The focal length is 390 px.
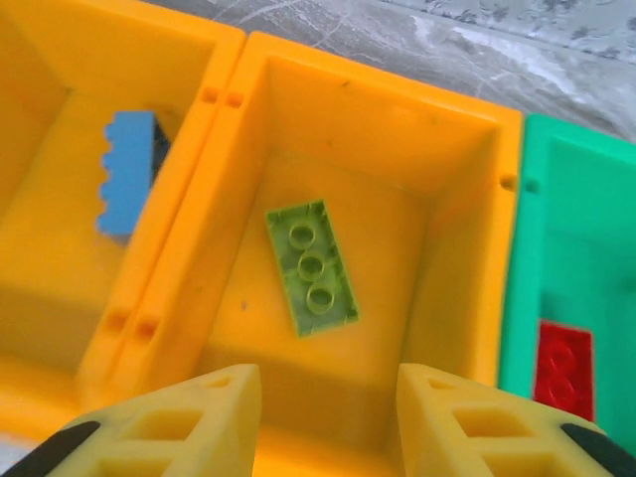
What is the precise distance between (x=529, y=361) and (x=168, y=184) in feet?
0.457

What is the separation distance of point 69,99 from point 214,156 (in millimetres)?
141

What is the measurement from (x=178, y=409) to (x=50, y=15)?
0.607ft

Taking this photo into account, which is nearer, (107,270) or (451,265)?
(451,265)

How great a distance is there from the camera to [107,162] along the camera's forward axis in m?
0.185

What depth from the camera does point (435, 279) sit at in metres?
0.185

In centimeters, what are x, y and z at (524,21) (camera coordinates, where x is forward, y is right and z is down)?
(28.7, 15.0, -16.2)

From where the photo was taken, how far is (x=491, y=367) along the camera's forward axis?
13.2cm

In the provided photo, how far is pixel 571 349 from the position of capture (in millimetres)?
191

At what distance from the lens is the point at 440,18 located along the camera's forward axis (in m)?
0.279

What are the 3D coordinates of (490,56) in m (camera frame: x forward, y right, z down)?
(0.270, 0.117, -0.128)

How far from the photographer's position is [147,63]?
0.179 meters

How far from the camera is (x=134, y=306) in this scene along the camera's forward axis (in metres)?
0.124

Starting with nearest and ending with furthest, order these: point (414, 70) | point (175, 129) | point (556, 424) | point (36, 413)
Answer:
1. point (556, 424)
2. point (36, 413)
3. point (175, 129)
4. point (414, 70)

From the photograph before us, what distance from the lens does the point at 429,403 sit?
6.9cm

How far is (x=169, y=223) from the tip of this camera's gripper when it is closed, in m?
0.078

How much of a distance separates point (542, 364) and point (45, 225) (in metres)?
0.262

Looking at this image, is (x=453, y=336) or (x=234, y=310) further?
(x=234, y=310)

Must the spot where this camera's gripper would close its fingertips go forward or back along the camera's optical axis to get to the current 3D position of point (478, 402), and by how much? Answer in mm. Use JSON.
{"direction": "back", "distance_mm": 23}

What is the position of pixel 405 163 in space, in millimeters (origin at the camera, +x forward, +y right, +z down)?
(199, 42, -39)

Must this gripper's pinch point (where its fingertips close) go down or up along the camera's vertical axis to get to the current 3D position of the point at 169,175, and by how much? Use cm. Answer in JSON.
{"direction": "up", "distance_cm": 5.8}

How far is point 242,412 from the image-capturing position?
0.253 ft

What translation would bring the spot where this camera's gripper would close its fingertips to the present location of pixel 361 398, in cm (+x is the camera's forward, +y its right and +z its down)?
(10.2, 1.8, 4.5)

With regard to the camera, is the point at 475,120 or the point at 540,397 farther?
the point at 540,397

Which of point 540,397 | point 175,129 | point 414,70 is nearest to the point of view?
point 540,397

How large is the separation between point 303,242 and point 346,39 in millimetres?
154

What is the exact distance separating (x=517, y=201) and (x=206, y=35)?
5.54 inches
